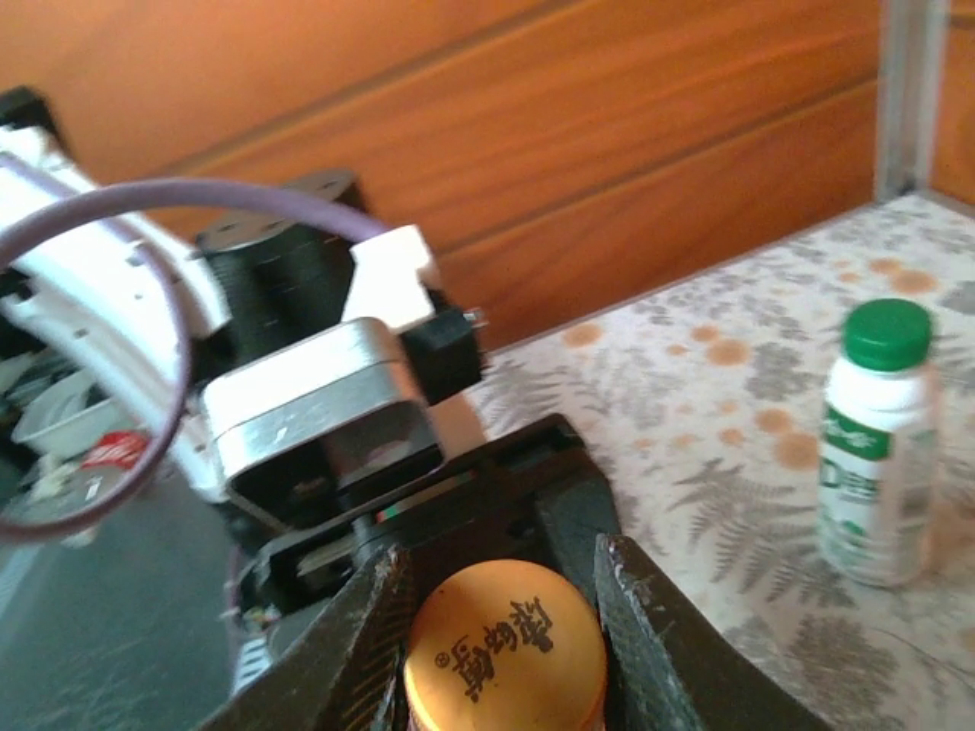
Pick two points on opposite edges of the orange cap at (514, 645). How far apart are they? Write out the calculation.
Physical size ≈ 2.6 cm
Opposite edges: (410, 645), (604, 645)
Size in the image = 604 - 410 = 194 px
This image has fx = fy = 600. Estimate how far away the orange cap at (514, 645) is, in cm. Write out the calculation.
Depth = focal length · physical size / size in the image = 600 · 2.6 / 194 = 8.0 cm
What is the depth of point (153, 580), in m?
0.635
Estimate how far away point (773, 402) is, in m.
0.541
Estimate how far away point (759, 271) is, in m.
0.696
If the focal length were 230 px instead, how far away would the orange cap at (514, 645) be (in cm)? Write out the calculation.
Depth = focal length · physical size / size in the image = 230 · 2.6 / 194 = 3.1 cm
